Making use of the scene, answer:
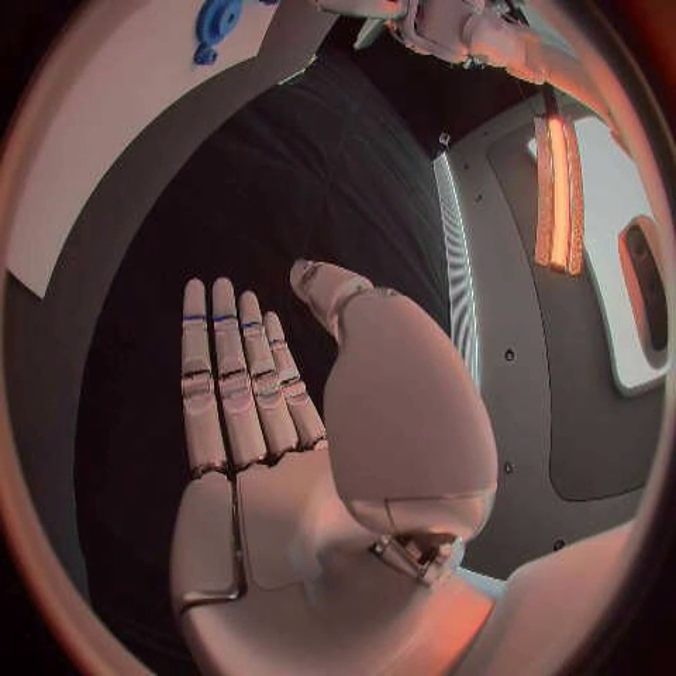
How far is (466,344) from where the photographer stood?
1172 millimetres

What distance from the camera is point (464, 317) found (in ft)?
4.010
